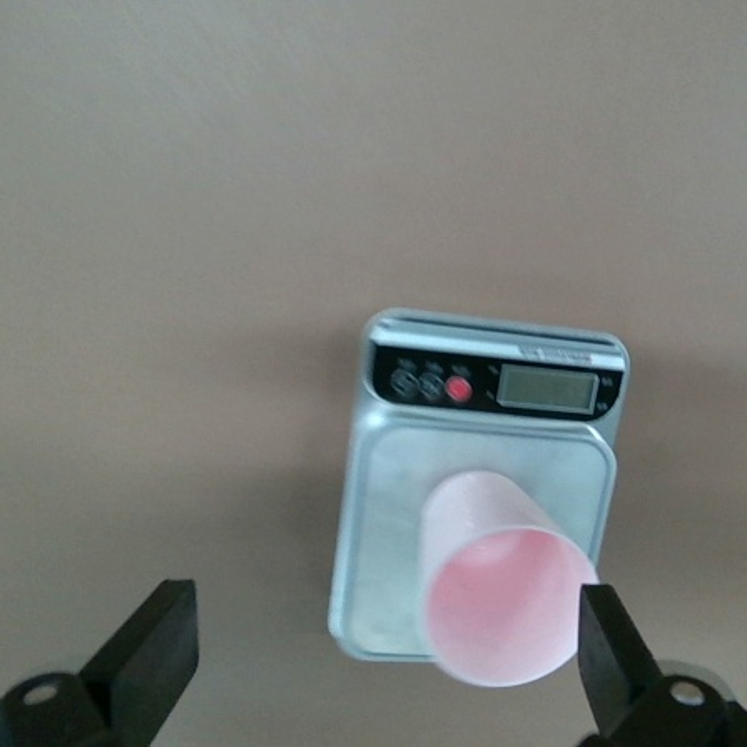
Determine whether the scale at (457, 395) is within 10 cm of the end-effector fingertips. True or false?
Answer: False
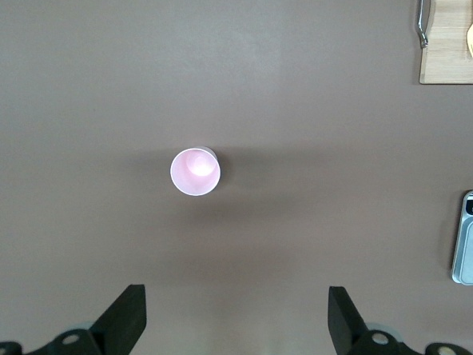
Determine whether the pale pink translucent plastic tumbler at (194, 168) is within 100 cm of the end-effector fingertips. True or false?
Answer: True
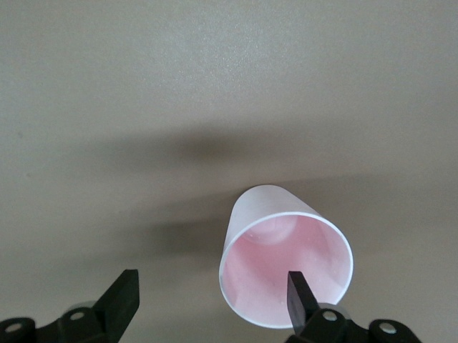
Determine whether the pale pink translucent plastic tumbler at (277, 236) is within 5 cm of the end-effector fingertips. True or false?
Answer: False
